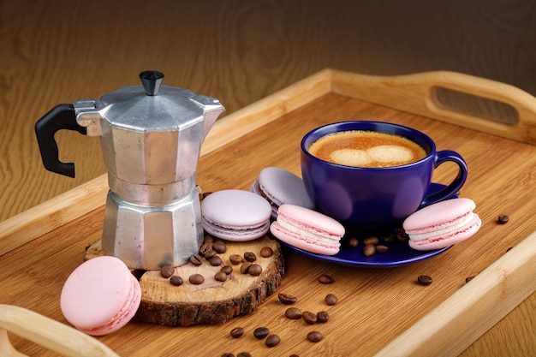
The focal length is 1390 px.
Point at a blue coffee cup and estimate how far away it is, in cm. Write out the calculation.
Position in the image: (376, 184)
Edges: (304, 181), (465, 179)
Apparent size = √((465 − 304)² + (181 − 179)²) = 161 px
Physical size ≈ 10.9 cm
Depth = focal length × physical size ÷ apparent size = 1390 × 10.9 ÷ 161 = 94.1 cm
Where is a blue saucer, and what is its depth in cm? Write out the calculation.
Position in the image: (378, 258)
Edges: (283, 245), (449, 246)
Apparent size = √((449 − 283)² + (246 − 245)²) = 166 px
Physical size ≈ 11.1 cm
Depth = focal length × physical size ÷ apparent size = 1390 × 11.1 ÷ 166 = 92.9 cm
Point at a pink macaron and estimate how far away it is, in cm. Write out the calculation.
Position in the image: (100, 296)
Edges: (68, 320), (130, 272)
Apparent size = √((130 − 68)² + (320 − 272)²) = 78 px
Physical size ≈ 4.9 cm
Depth = focal length × physical size ÷ apparent size = 1390 × 4.9 ÷ 78 = 87.3 cm
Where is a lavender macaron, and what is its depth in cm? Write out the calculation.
Position in the image: (235, 215)
Edges: (201, 211), (269, 218)
Apparent size = √((269 − 201)² + (218 − 211)²) = 68 px
Physical size ≈ 4.6 cm
Depth = focal length × physical size ÷ apparent size = 1390 × 4.6 ÷ 68 = 94.0 cm
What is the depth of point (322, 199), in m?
0.95
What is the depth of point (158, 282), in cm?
90.3
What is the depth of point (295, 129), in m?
1.18
